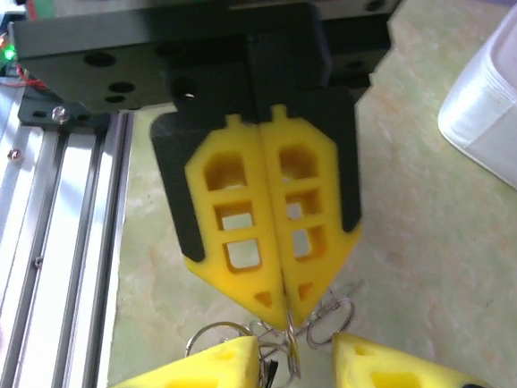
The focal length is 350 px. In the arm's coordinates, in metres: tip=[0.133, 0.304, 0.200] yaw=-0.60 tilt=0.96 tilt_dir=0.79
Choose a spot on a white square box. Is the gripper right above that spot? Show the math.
White square box: at (505, 113)
Spot straight below the gripper: (233, 385)
Offset right in the image ~ 0.255 m
Offset up in the image ~ 0.245 m
Image right, in the arm's axes = (cos(yaw), sin(yaw)) = (cos(-0.60), sin(-0.60)) = (0.825, -0.565)
Image up, in the arm's axes = (-sin(yaw), cos(yaw)) = (0.565, 0.825)
Move = offset right * image right + offset up * image up = 0.255 * (0.825, -0.565) + 0.245 * (0.565, 0.825) = (0.349, 0.058) m
Goal = tip + move = (0.133, 0.304) + (0.349, 0.058) = (0.482, 0.362) m
Distance to move = sqrt(0.349**2 + 0.058**2) = 0.354 m
Lined up (within 0.02 m)? 0.354 >= 0.02, so no
